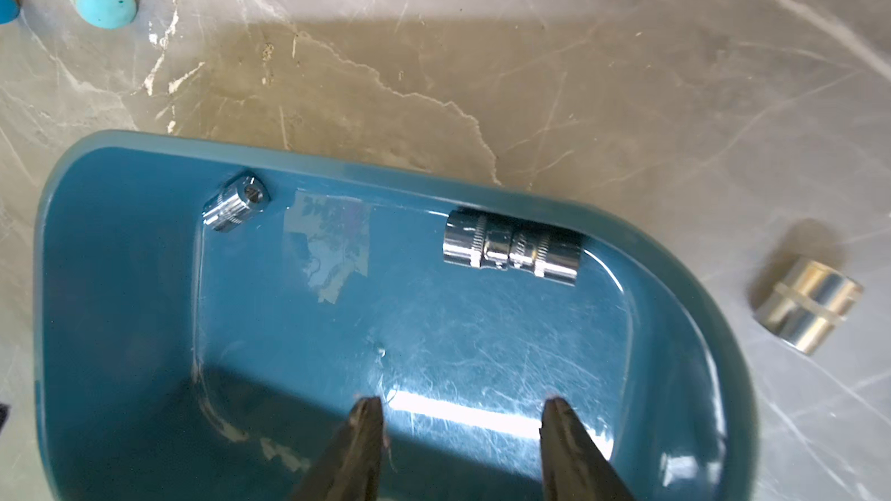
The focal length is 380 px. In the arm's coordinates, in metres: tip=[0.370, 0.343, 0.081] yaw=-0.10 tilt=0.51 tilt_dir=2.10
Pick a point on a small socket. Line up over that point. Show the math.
Small socket: pixel (235, 209)
Going straight down, the gripper lands at: (502, 323)
Error right in the picture ≈ -0.124 m
Error up in the picture ≈ 0.043 m
Picture right, in the arm's axes = (cos(yaw), sin(yaw)) = (cos(-0.10), sin(-0.10)) = (0.995, -0.100)
Picture up, in the arm's axes = (-sin(yaw), cos(yaw)) = (0.100, 0.995)
Move = error right × picture right + error up × picture up = -0.124 × (0.995, -0.100) + 0.043 × (0.100, 0.995) = (-0.119, 0.055) m
New position = tip + move = (0.370, 0.343) + (-0.119, 0.055) = (0.251, 0.398) m
Distance to move = √((-0.119)² + 0.055²) = 0.131 m
Lined up before moving (within 0.02 m)? 0.131 ≥ 0.02, so no
